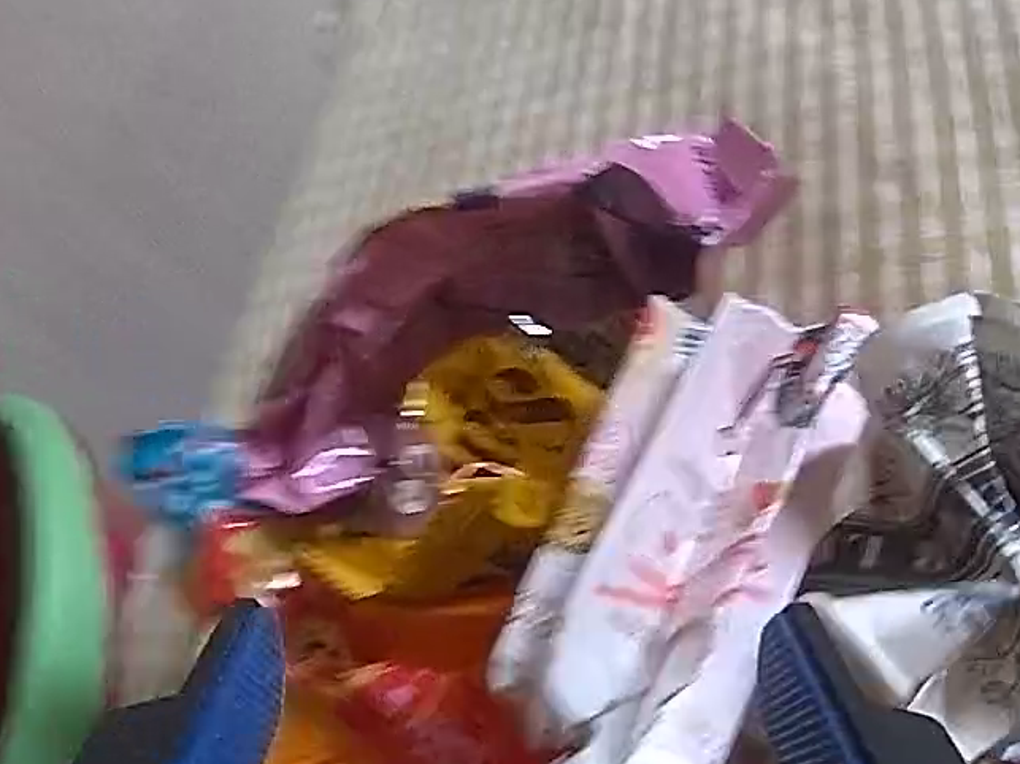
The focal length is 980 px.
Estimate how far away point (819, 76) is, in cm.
24.7
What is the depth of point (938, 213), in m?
0.211
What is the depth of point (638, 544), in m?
0.163
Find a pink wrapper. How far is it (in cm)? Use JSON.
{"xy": [562, 248], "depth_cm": 20.7}
